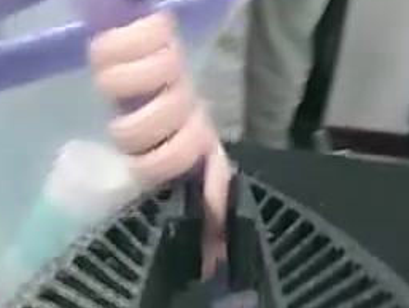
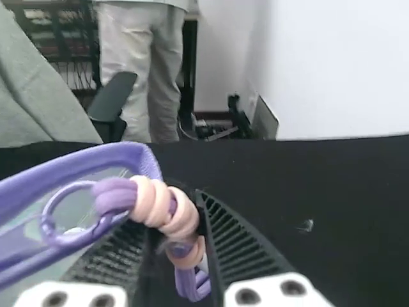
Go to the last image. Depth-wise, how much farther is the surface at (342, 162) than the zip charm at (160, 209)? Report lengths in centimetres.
28.7

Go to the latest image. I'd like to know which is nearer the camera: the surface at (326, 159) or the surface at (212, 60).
surface at (326, 159)

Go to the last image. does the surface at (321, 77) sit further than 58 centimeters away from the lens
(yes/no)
yes

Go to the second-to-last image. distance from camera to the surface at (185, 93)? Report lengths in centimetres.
13.8

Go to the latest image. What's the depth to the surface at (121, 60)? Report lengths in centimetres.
90.7

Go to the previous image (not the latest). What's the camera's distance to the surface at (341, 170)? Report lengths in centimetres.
43.9

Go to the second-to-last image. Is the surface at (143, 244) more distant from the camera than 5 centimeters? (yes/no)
yes

